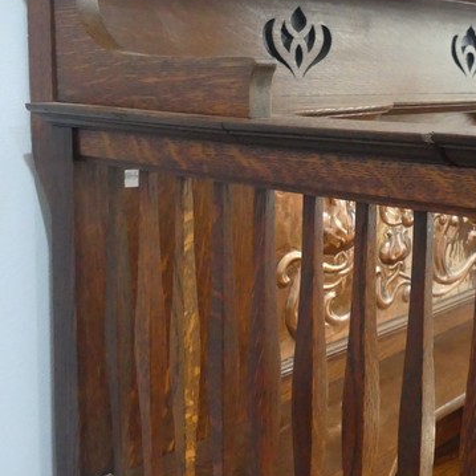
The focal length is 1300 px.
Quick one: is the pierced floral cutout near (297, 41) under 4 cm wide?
No.
